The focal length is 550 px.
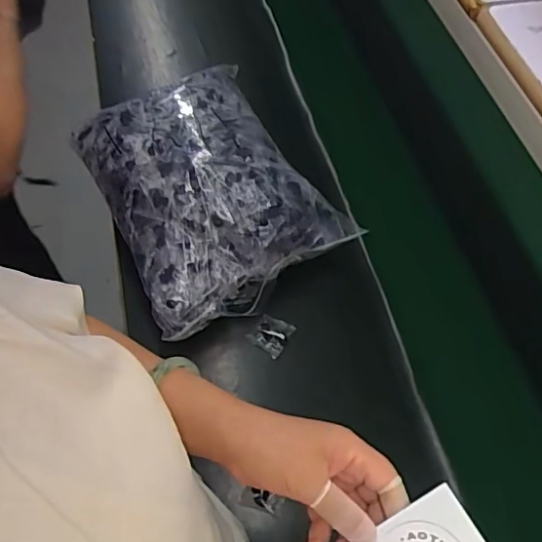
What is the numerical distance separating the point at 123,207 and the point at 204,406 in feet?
1.599

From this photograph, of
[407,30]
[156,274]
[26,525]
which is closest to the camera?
[26,525]

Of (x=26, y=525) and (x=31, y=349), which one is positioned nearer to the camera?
(x=26, y=525)

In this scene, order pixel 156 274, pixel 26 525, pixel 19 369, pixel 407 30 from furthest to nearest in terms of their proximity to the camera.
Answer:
pixel 407 30, pixel 156 274, pixel 19 369, pixel 26 525

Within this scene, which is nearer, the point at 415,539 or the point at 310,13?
the point at 415,539

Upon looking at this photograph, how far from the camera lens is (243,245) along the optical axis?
0.773 meters

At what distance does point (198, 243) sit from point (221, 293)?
77mm

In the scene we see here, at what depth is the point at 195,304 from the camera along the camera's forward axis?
29.39 inches

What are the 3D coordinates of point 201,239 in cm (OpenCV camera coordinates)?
(-9.4, -4.3, 75.0)

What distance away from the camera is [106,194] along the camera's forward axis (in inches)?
32.72

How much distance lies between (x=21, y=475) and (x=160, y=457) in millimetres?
89

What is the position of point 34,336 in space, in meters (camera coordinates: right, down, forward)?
(-0.121, 0.034, 0.283)

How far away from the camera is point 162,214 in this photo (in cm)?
76.1

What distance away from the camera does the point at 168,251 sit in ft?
2.463

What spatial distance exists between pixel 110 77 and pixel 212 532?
3.431 feet

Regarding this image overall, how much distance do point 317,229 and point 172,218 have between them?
205mm

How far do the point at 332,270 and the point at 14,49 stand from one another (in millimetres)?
527

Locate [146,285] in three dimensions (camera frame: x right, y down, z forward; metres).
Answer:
(-0.171, 0.019, 0.761)

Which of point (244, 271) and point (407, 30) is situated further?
point (407, 30)

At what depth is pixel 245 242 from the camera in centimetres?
77.1

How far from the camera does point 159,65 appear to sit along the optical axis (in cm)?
110.5

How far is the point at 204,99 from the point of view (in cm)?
85.1

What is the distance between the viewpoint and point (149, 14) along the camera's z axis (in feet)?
3.853
